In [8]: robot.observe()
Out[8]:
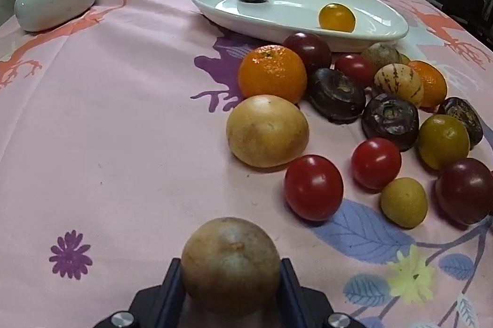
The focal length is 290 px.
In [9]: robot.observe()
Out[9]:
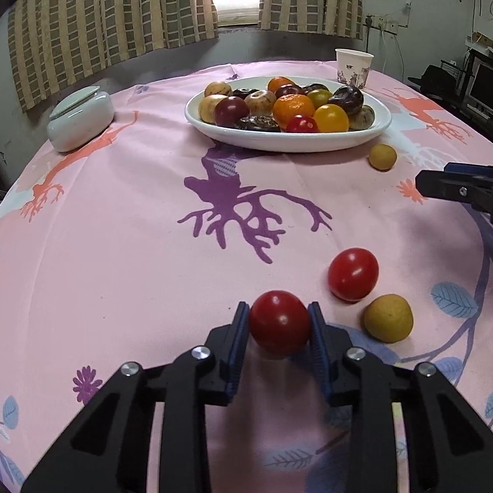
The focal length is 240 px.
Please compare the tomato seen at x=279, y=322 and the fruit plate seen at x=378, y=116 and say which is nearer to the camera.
tomato

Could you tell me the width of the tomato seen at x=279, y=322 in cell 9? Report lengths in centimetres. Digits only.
2.8

